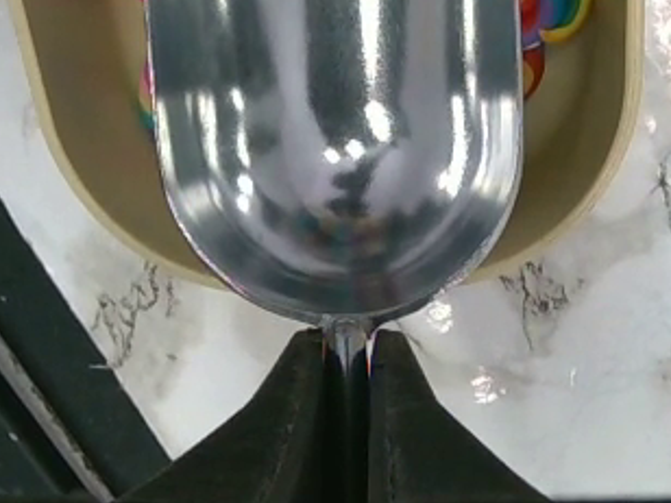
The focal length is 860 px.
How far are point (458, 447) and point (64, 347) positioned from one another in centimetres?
16.5

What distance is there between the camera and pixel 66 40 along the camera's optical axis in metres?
0.16

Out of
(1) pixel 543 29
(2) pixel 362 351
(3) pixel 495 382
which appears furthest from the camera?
(3) pixel 495 382

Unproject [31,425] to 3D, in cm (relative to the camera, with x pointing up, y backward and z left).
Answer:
(-5.0, -25.1, 8.7)

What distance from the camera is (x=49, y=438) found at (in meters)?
0.25

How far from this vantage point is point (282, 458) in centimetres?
9.1

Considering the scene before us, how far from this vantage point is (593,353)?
0.21m

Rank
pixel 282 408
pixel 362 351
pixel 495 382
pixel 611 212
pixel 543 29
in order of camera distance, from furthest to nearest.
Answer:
pixel 495 382 → pixel 611 212 → pixel 543 29 → pixel 362 351 → pixel 282 408

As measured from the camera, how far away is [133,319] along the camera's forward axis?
223 millimetres

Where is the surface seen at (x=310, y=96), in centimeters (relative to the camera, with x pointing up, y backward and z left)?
(2.3, -13.0, 0.4)

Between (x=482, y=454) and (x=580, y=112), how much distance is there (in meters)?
0.09

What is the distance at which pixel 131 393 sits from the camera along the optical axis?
0.769 feet

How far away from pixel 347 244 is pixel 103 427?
0.465 feet

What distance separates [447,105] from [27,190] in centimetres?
12.1

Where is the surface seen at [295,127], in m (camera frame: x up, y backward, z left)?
(0.019, -0.130, 0.006)

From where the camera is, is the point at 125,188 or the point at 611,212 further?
the point at 611,212

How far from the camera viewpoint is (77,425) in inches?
9.75

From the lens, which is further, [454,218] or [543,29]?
[543,29]

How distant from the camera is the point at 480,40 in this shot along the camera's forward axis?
5.06 inches

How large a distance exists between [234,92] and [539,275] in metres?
0.10

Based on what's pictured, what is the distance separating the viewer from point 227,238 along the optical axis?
13.3cm

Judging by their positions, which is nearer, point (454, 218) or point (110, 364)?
point (454, 218)

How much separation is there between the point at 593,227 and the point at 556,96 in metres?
0.04
